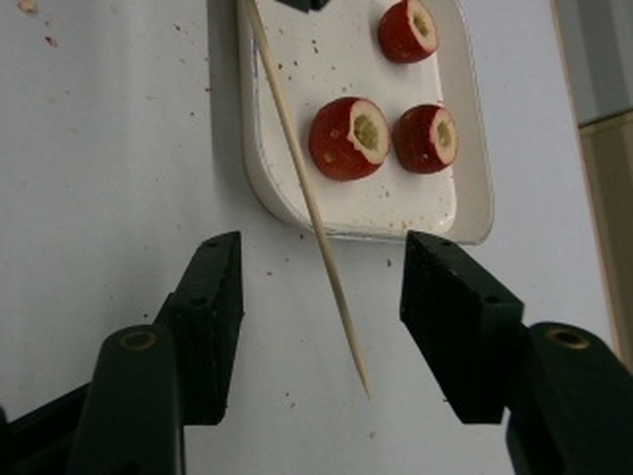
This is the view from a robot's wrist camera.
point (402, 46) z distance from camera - 0.20 m
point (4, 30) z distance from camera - 0.10 m
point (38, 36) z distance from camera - 0.11 m
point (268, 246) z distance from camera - 0.15 m
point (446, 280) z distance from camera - 0.08 m
